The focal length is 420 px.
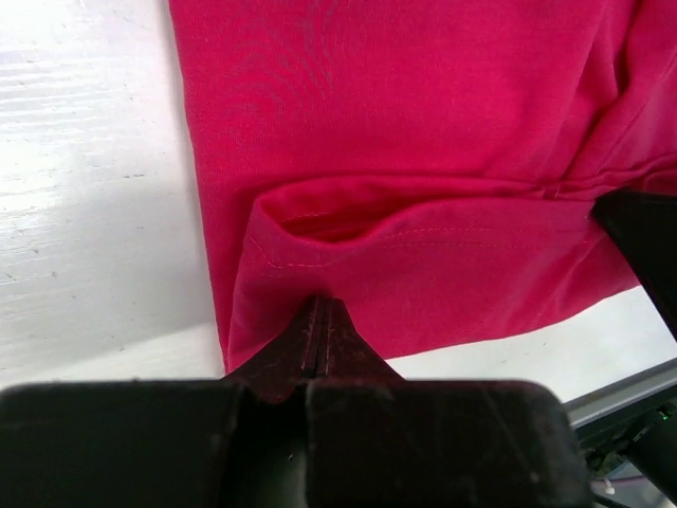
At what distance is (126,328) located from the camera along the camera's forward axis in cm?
13.6

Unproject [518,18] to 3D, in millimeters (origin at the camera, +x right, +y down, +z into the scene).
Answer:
(54, -73, 124)

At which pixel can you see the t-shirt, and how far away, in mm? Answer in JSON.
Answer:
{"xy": [424, 159], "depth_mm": 139}

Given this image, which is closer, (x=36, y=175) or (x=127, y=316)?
(x=36, y=175)

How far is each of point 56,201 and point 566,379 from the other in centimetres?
30.7

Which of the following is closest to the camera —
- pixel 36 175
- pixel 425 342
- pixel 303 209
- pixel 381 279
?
pixel 36 175

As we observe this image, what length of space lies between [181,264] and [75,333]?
1.57 inches

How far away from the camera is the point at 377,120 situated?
12.5 centimetres

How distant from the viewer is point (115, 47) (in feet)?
0.316

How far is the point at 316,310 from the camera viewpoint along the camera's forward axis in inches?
5.01

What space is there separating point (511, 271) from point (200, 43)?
5.49 inches

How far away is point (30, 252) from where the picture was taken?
0.369 feet

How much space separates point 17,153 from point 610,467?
0.518 meters

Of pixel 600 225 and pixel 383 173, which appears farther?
pixel 600 225

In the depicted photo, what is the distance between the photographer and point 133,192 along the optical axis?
4.52 inches

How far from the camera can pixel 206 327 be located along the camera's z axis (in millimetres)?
148

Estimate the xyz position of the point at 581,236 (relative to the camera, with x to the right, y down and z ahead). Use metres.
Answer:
(0.105, -0.010, 0.180)

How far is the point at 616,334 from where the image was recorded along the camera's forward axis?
0.278 m
